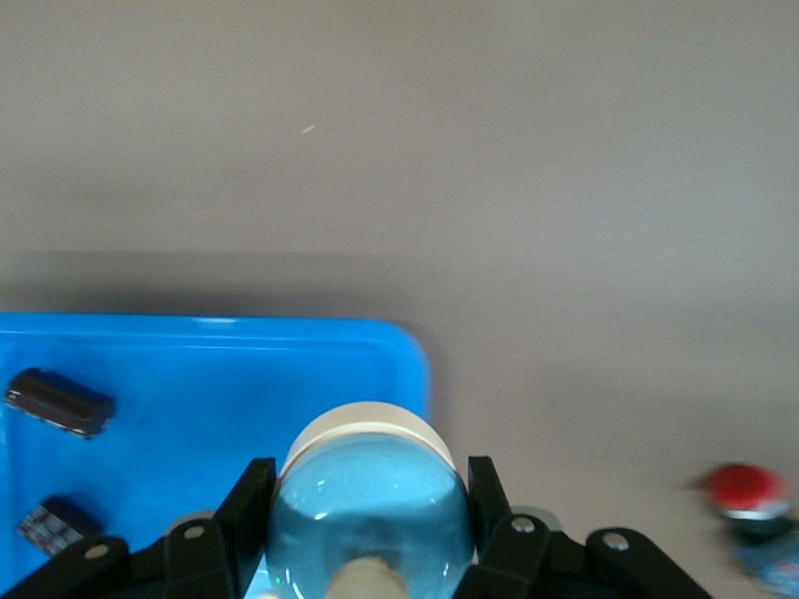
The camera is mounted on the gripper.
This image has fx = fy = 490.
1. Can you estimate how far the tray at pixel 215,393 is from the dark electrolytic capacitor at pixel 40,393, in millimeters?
111 millimeters
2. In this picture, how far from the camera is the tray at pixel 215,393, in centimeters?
33.8 centimeters
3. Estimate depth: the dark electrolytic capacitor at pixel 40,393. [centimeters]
31.8 centimeters
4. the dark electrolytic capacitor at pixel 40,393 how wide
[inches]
1.2 inches
